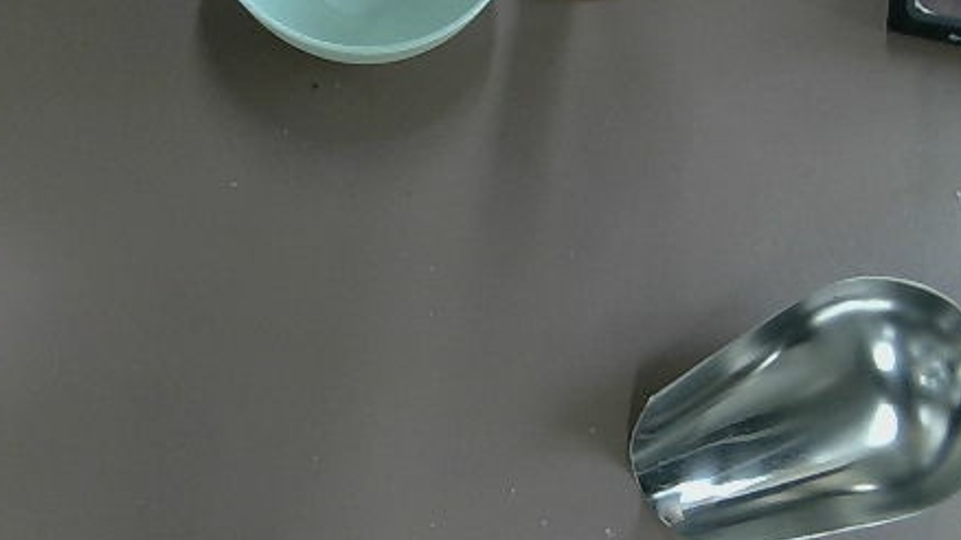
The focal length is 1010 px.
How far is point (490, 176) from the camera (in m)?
0.461
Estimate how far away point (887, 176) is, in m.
0.471
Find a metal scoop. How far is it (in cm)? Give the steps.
Pixel: (848, 415)
Endpoints: (838, 281), (946, 497)
Apparent size = √((946 − 838)² + (497 − 281)²) = 241 px
Real size ≈ 9.6 cm
Distance from the camera = focal length × real size / apparent size = 1010 × 9.6 / 241 = 40.2 cm
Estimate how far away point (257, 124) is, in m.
0.460
